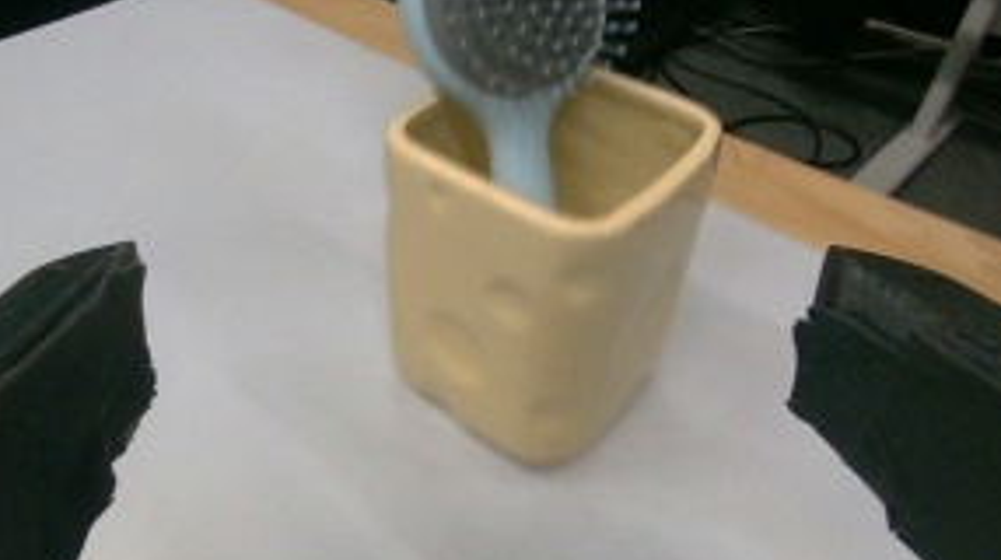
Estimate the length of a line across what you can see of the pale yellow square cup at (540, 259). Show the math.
Physical size ≈ 9.6 cm
Edges: (389, 219), (676, 296)
Size in the image = √((676 − 389)² + (296 − 219)²) = 297 px
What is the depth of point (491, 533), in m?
0.248
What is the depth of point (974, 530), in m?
0.068
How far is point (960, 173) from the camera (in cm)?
147.0
